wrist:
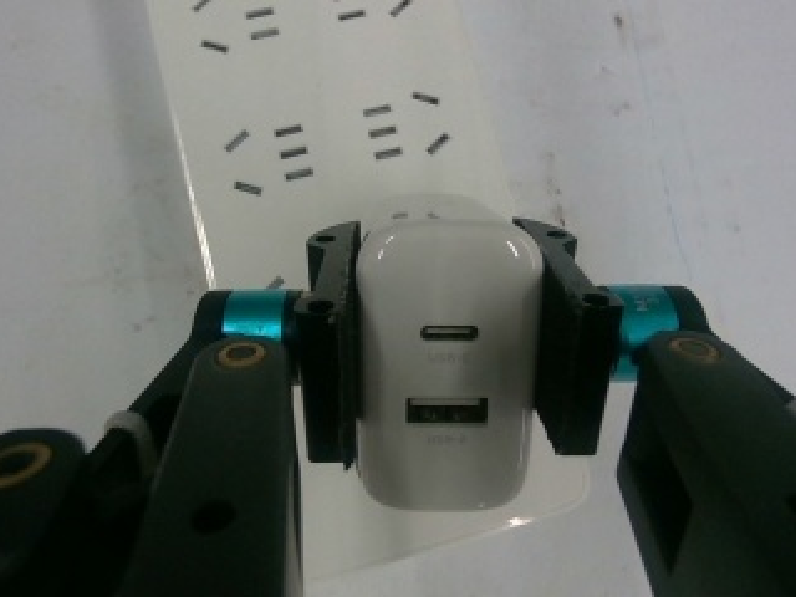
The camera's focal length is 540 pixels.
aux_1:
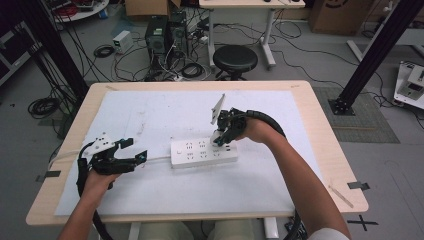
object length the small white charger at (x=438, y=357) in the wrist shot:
54 millimeters
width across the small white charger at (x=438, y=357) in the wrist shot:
30 millimeters
